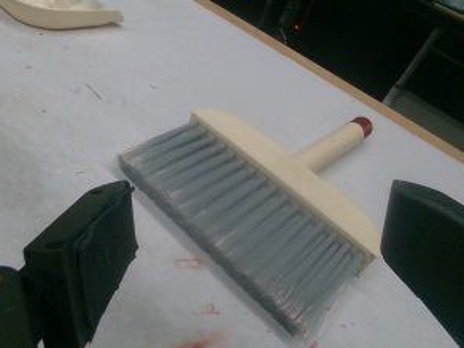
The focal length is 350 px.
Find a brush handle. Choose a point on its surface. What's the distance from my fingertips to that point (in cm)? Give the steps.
Where the fingertips would meet: pixel (258, 210), depth ~ 11.2 cm
Brush handle: pixel (345, 139), depth ~ 30.3 cm
Ahead = object depth - fingertip depth = 30.3 - 11.2 = 19.1 cm
Right of the fingertips ~ 9.1 cm
Down from the fingertips ~ -5.2 cm
Distance = sqrt(ahead**2 + right**2 + down**2) = sqrt(19.1**2 + 9.1**2 + (-5.2)**2) = 21.8 cm
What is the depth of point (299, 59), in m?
0.541
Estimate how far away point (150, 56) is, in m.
0.344
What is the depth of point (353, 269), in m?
0.201
